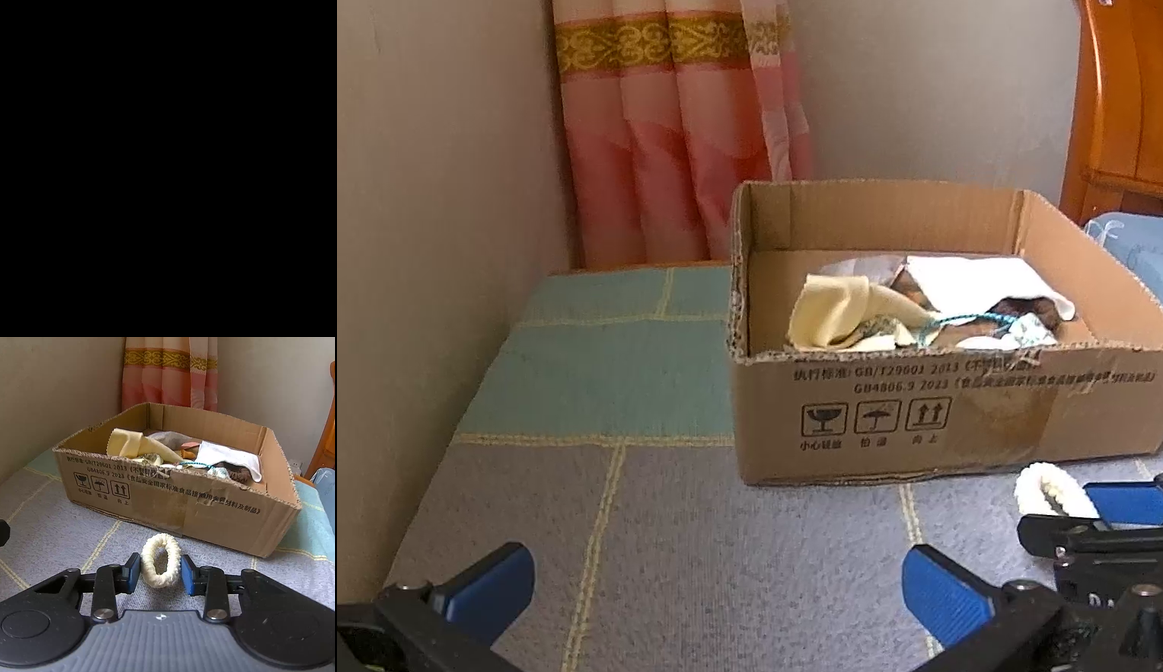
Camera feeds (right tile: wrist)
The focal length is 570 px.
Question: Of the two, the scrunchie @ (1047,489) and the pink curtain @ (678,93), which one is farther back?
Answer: The pink curtain

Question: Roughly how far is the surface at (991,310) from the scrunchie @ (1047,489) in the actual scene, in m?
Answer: Roughly 0.147 m

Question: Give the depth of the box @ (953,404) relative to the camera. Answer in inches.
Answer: Roughly 9.5 in

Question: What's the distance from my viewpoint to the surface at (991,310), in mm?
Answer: Roughly 347 mm

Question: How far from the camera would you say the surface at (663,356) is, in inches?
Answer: Roughly 14.3 in

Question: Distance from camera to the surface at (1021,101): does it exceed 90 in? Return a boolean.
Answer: False

